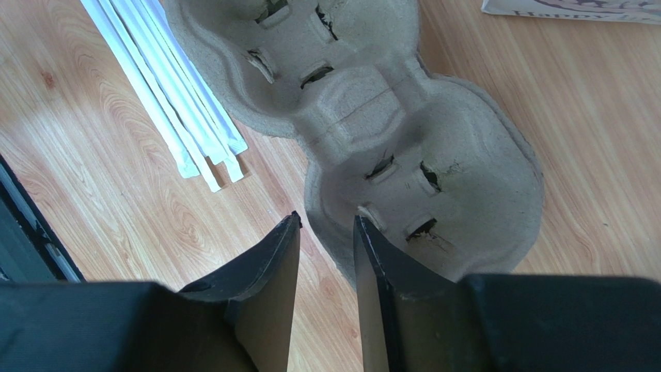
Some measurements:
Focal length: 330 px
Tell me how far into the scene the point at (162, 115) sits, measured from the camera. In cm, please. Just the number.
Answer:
28.9
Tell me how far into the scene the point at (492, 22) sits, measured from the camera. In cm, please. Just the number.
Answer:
21.2
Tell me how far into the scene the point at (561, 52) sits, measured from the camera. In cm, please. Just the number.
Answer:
20.7
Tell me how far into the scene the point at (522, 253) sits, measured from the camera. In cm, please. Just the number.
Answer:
16.1
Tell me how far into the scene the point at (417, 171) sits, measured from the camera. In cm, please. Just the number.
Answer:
19.1
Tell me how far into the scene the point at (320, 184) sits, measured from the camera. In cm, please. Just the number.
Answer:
15.1
